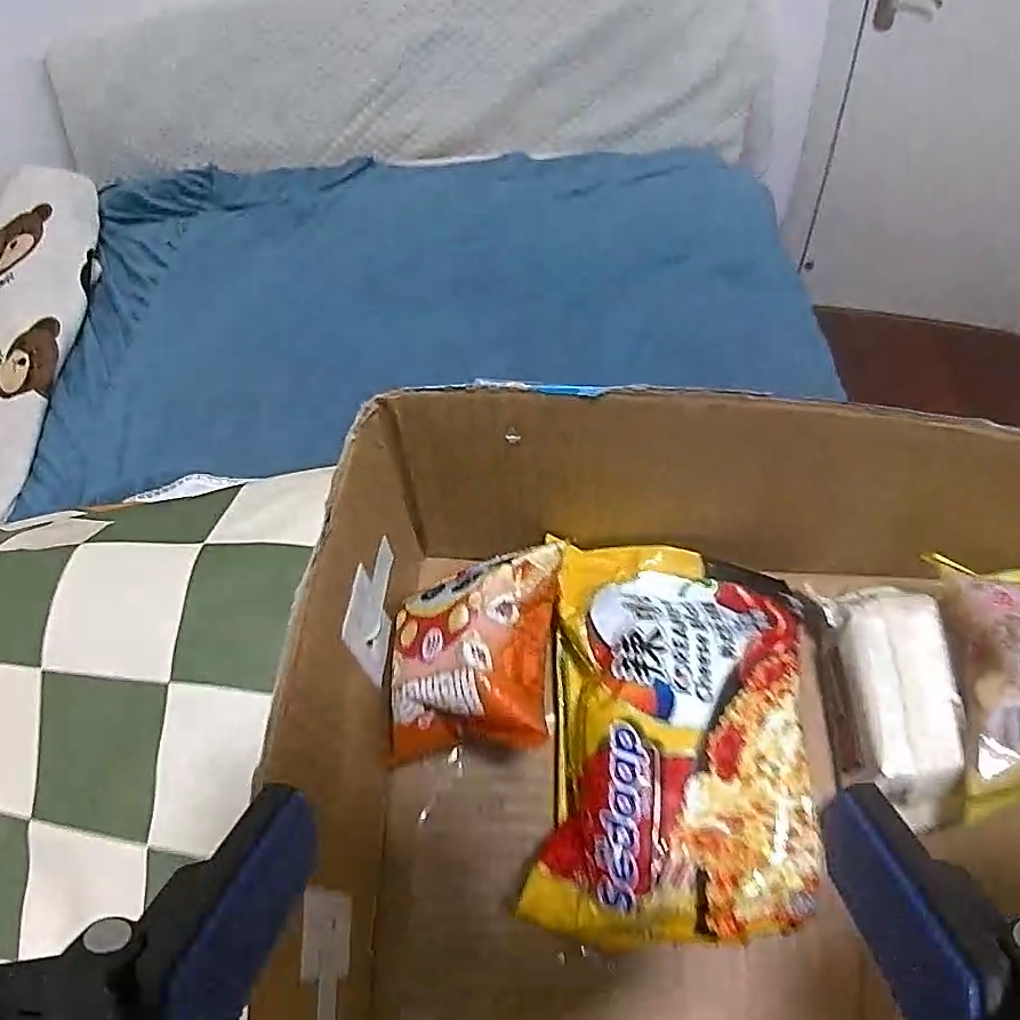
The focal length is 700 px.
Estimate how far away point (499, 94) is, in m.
1.137
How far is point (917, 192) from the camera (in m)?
1.407
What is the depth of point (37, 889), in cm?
22.9
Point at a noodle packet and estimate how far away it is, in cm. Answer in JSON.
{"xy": [685, 814], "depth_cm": 23.3}
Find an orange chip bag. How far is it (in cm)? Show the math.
Location: (470, 644)
Edges: (393, 648), (546, 658)
Apparent size = √((546 - 393)² + (658 - 648)²) = 153 px
Real size ≈ 5.8 cm
Depth = focal length × real size / apparent size = 700 × 5.8 / 153 = 26.5 cm
